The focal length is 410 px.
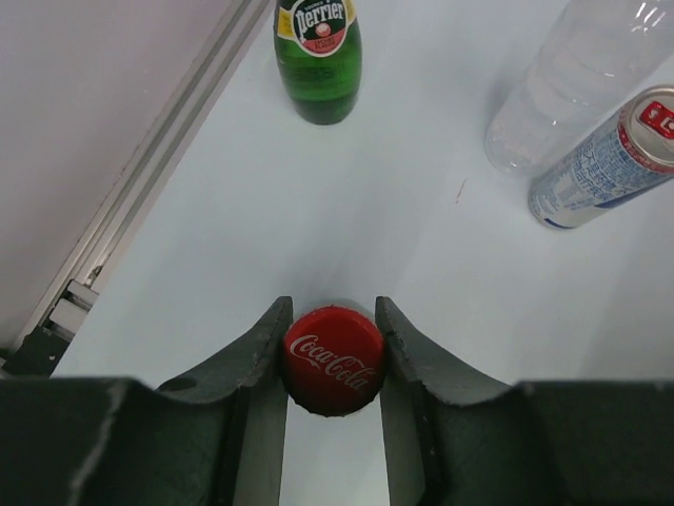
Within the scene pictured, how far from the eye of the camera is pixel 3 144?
0.303 metres

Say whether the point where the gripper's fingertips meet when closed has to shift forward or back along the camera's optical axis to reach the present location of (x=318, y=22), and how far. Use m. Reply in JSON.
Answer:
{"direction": "forward", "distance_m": 0.118}

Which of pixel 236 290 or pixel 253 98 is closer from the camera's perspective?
pixel 236 290

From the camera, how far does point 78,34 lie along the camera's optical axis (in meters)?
0.317

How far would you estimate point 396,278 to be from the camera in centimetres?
35.2

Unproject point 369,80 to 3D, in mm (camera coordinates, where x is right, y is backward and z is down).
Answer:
(27, -392, -168)

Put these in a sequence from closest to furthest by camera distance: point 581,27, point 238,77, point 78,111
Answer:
point 581,27, point 78,111, point 238,77

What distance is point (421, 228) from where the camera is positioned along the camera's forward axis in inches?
14.17

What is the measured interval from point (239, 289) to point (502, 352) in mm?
227

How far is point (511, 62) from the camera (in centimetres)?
39.2

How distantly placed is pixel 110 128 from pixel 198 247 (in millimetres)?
147

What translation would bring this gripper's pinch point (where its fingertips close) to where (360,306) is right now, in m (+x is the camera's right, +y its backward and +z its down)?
(0.019, -0.198, 0.024)

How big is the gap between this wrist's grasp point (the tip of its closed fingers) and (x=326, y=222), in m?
0.220

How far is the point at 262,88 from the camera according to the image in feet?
1.296

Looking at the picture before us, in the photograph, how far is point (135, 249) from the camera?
0.365 m

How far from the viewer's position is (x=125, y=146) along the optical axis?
1.351 ft

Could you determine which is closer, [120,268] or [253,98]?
[120,268]

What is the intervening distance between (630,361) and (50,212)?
1.684 feet

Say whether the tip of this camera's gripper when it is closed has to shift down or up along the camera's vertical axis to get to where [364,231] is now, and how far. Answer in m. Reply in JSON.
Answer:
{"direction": "up", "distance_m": 0.040}

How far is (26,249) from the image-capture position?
36.2 centimetres

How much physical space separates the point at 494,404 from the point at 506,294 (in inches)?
13.32

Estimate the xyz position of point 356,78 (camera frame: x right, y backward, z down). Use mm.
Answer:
(13, -333, -144)

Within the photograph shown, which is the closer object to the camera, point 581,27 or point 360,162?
point 581,27

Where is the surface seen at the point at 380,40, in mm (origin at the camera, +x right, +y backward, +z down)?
(39, -401, -212)

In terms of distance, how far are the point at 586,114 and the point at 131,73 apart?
0.380 meters

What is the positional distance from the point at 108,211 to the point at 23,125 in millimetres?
110

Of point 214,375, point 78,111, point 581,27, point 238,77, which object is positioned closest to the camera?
point 214,375
